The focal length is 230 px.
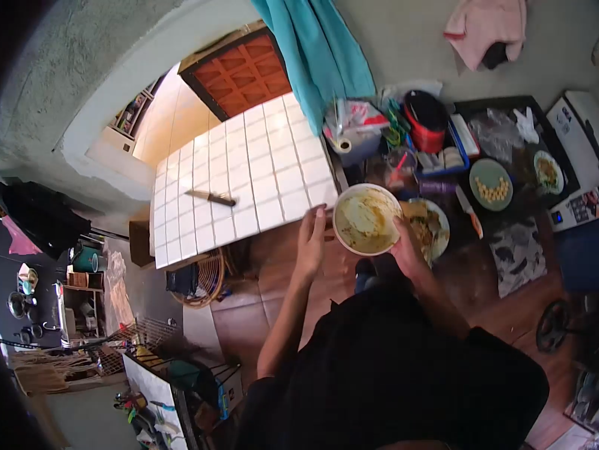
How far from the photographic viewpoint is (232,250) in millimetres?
1595

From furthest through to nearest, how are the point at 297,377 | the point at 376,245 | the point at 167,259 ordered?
the point at 297,377 → the point at 167,259 → the point at 376,245

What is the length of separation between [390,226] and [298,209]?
275 mm

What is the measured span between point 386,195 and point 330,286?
1080mm

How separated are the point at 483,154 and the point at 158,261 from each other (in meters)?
1.369

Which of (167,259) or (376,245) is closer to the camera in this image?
(376,245)

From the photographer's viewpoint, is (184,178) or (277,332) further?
(184,178)

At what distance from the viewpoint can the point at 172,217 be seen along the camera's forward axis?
0.808m

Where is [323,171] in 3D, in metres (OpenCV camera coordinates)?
(0.070, -0.156, 0.659)

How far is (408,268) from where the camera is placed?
423 millimetres

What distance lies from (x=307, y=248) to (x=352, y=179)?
1.603 feet

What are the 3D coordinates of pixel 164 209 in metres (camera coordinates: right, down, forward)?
(-0.567, -0.066, 0.842)

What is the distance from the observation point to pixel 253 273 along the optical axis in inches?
63.89

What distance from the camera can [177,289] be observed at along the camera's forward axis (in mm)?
1328

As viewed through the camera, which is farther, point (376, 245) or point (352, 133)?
point (352, 133)

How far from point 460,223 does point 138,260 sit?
175.3 centimetres

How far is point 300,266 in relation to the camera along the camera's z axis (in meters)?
0.431

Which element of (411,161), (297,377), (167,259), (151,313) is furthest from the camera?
(151,313)

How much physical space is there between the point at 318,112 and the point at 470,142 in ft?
2.016

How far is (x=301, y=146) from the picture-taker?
707 mm

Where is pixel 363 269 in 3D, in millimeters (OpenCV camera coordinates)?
(417, 294, 1459)

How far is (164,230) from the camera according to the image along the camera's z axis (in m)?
0.809

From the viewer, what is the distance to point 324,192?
25.46 inches
